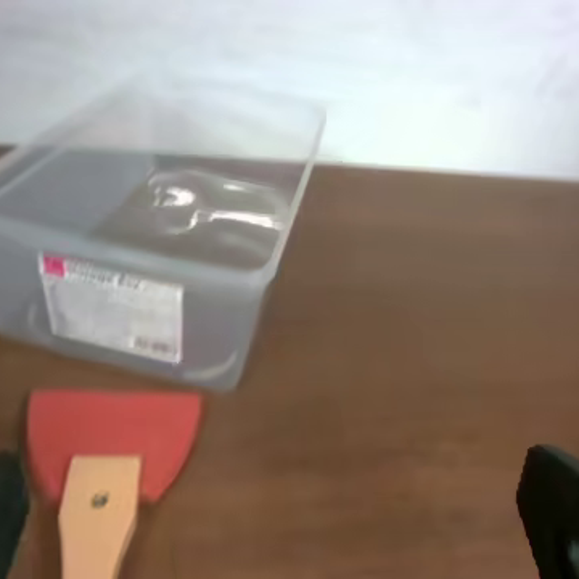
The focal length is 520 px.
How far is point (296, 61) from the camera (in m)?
0.57
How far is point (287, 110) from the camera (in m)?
0.60
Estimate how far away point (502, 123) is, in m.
0.65
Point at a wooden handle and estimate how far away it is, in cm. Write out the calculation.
Position in the image: (102, 489)
Opposite edges: (59, 514), (133, 520)
Size in pixels = √((133 − 59)² + (520 − 514)²) = 74 px
Real size ≈ 3.3 cm
Distance from the camera = focal length × real size ÷ size in pixels = 520 × 3.3 ÷ 74 = 23.2 cm
